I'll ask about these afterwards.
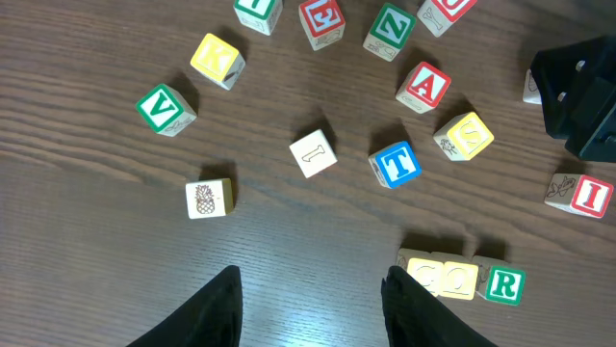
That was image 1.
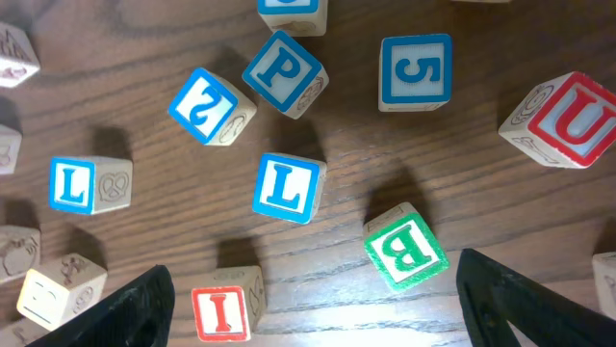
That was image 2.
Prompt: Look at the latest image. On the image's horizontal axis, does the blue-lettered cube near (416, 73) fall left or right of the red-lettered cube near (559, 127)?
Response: Left.

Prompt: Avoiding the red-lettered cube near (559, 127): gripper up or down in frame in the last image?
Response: Down.

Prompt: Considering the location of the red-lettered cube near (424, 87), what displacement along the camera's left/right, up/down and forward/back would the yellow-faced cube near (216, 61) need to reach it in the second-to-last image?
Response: Right by 169 mm, down by 20 mm and forward by 3 mm.

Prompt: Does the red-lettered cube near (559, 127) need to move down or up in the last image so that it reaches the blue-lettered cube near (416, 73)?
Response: Up.

